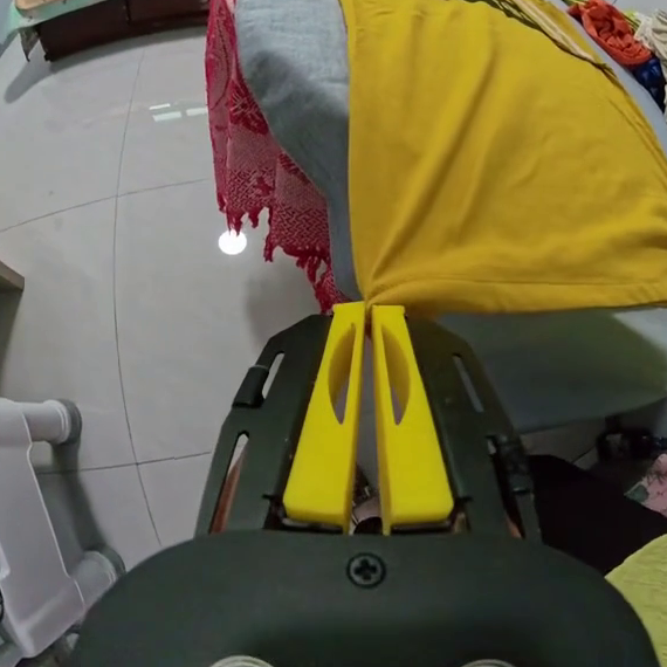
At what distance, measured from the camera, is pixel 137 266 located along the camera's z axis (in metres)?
1.12

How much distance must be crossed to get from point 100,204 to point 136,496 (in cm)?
114.7

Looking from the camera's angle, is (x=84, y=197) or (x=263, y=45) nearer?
(x=263, y=45)

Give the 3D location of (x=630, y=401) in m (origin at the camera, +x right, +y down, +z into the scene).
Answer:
(0.395, 0.099, 0.327)

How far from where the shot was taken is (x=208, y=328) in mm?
1119

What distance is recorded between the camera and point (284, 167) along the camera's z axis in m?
0.35

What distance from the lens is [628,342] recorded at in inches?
10.91

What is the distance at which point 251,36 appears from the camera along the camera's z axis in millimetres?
256

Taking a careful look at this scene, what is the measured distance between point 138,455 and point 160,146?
50.77 inches

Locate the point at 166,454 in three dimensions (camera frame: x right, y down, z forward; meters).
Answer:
(-0.554, 0.399, 0.985)

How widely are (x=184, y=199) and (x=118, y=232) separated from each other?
0.30m

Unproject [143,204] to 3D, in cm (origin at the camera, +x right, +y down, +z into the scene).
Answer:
(-79.9, -51.8, 119.0)

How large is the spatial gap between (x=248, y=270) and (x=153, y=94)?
3.982 feet

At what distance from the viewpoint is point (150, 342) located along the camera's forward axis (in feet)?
3.51

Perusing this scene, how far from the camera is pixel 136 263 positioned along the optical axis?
3.702ft

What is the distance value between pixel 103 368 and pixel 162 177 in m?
0.81

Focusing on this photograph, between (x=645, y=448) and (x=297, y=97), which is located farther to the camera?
(x=645, y=448)

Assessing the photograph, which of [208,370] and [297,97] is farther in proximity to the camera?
[208,370]

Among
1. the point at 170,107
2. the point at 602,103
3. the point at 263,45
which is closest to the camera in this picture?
the point at 263,45

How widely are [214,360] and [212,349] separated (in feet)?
0.14

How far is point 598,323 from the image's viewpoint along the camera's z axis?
0.924ft

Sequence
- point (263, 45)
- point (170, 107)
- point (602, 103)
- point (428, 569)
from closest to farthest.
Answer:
point (428, 569)
point (263, 45)
point (602, 103)
point (170, 107)

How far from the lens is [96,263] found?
3.601ft
